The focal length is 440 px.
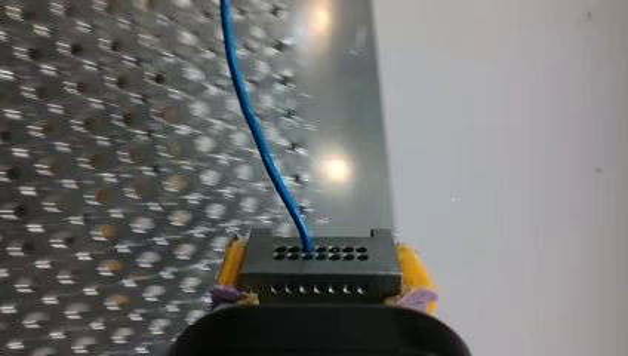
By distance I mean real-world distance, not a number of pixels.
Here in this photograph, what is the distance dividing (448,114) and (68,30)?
230 millimetres

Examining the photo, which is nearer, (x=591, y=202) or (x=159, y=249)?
(x=159, y=249)

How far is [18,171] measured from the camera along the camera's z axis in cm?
23.2

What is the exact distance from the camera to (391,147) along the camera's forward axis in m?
0.29

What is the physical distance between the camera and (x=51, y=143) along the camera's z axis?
235mm

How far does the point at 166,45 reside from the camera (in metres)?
0.25

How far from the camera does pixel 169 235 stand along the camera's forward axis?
25.5 cm

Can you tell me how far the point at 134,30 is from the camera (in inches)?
9.53

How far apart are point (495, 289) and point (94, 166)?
27.6 centimetres

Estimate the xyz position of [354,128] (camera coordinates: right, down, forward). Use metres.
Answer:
(0.024, -0.039, 0.280)

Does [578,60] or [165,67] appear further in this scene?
[578,60]

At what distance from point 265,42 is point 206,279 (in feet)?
0.47

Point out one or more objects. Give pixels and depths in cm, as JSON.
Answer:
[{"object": "black connector", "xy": [320, 273], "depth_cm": 11.2}]

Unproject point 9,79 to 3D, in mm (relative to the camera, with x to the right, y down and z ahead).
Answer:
(-157, -57, 228)

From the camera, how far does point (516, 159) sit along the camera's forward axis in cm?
31.8

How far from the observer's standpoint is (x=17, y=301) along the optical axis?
0.775 feet

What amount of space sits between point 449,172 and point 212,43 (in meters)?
0.17

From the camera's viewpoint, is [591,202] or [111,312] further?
[591,202]
